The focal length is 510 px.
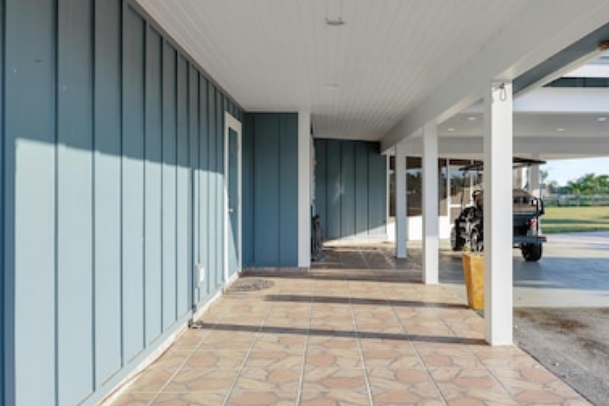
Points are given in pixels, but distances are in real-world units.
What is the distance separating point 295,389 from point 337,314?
2.30 metres

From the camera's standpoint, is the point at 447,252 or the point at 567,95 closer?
the point at 567,95

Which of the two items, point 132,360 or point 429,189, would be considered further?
point 429,189

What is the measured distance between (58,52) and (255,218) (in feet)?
21.8

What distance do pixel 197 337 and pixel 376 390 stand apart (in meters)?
2.14

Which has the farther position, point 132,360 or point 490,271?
point 490,271

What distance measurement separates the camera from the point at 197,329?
5.39m

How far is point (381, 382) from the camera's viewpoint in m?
3.80

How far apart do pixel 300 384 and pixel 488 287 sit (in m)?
2.08

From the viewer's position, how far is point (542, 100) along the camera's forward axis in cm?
841

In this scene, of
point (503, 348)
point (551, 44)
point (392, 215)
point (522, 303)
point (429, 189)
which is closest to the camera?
point (551, 44)

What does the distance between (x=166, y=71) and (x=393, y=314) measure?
3.62m

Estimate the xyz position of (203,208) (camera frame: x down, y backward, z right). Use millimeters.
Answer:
(69, -6154, -1175)

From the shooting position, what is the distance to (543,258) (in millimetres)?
11582

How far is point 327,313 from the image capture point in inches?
238

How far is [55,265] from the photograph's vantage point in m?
2.82

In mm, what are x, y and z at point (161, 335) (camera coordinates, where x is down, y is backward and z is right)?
(1167, -4580, -1237)

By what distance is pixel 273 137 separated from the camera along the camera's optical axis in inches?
369

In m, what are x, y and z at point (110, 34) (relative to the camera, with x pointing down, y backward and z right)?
(-1.14, -3.60, -1.31)

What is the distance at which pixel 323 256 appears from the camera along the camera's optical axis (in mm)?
11135

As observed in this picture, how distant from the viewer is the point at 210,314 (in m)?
6.00

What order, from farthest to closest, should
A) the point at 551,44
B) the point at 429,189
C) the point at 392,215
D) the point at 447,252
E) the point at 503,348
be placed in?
the point at 392,215
the point at 447,252
the point at 429,189
the point at 503,348
the point at 551,44

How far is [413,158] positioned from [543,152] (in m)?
3.79
